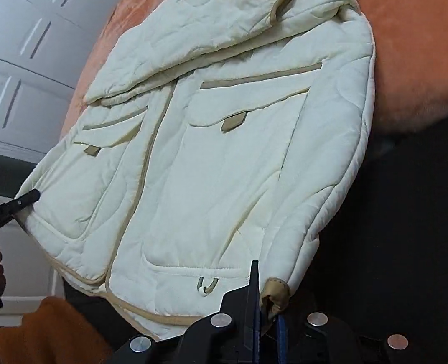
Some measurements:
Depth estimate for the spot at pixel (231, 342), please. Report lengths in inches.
2.6 inches
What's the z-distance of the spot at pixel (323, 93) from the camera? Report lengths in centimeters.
12.7 centimeters
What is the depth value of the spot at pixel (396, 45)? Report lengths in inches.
7.8 inches
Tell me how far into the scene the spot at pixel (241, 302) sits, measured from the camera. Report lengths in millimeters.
81 millimeters
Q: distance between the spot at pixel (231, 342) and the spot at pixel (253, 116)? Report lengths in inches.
5.4 inches
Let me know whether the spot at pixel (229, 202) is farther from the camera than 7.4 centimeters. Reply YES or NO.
YES
